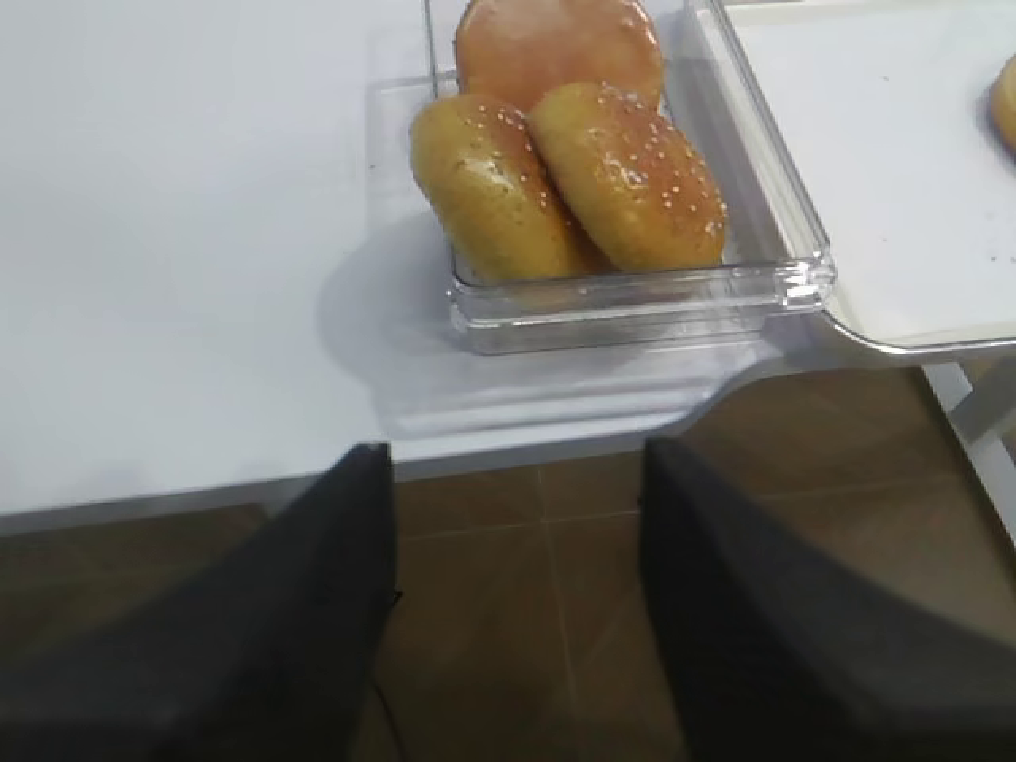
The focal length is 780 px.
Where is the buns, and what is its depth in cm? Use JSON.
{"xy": [572, 177], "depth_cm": 25.6}
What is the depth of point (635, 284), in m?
0.266
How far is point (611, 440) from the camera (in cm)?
30.0
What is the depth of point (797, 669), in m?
0.062
